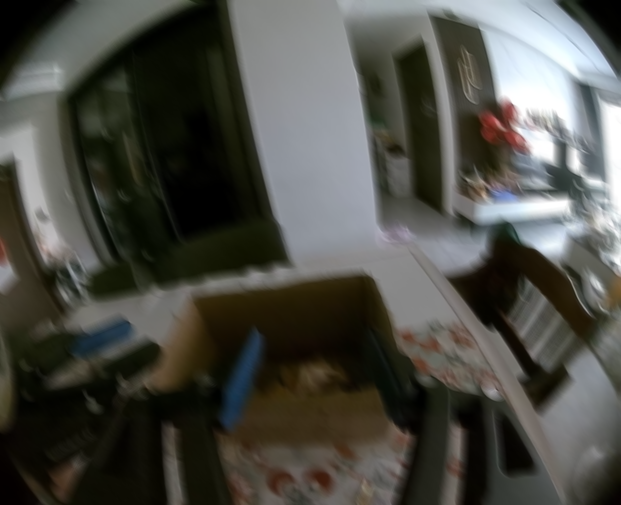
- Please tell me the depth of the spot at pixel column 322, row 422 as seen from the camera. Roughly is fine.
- 7 in.
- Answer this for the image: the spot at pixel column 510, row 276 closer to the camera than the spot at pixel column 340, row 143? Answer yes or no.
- Yes.
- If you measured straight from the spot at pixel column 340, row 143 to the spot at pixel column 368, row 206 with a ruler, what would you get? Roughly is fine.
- 16 in.
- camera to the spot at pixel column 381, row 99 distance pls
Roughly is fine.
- 124 in.
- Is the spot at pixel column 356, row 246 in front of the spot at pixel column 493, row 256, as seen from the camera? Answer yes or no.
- No.
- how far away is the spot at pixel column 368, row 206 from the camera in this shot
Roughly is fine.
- 54 in.
